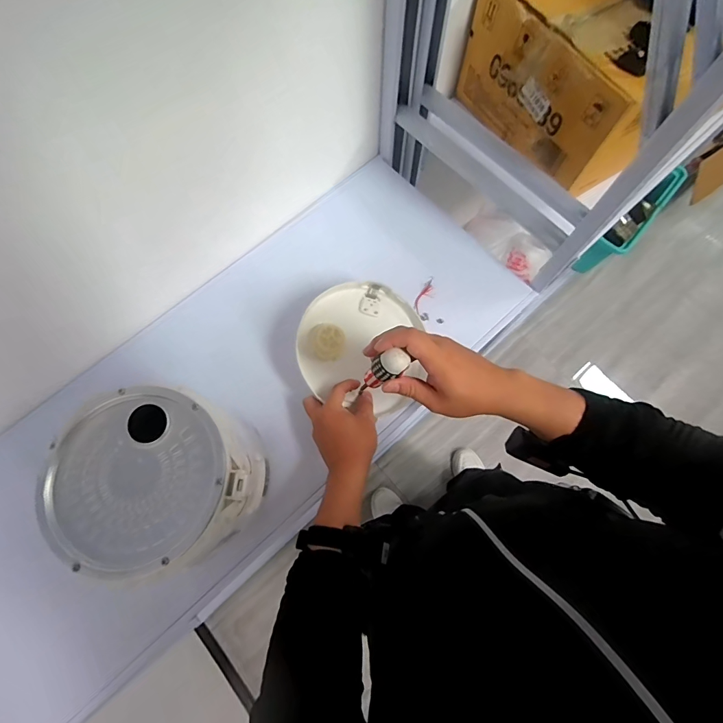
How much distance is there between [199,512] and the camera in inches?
15.63

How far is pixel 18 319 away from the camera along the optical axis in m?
0.699

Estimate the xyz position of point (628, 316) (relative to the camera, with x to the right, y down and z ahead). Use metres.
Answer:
(1.298, -0.218, 1.875)

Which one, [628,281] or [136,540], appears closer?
[136,540]

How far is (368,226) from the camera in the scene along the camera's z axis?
2.643 ft

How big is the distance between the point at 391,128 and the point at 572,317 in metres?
1.626

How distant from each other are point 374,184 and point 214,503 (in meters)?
0.665

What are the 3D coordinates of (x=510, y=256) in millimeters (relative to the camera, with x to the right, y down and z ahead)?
(554, -388, 1434)

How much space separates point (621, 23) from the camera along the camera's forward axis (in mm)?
591

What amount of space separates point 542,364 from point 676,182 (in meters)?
0.839

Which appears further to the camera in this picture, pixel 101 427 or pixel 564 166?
pixel 564 166

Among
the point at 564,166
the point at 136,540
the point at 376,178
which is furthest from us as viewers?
the point at 376,178

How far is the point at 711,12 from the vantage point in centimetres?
35.5

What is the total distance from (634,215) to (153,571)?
1.696m

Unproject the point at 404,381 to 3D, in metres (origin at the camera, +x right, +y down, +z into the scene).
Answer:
(0.046, 0.022, 0.415)

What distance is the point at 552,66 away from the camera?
59.4 cm

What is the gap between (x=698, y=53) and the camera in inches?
14.89

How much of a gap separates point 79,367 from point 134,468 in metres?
0.502

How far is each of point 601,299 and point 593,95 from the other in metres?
1.568

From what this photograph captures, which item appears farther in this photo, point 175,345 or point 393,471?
point 393,471

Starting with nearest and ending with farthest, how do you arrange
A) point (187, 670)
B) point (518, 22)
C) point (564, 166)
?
point (518, 22) < point (564, 166) < point (187, 670)

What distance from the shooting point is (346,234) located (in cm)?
81.2

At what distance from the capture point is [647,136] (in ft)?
1.313
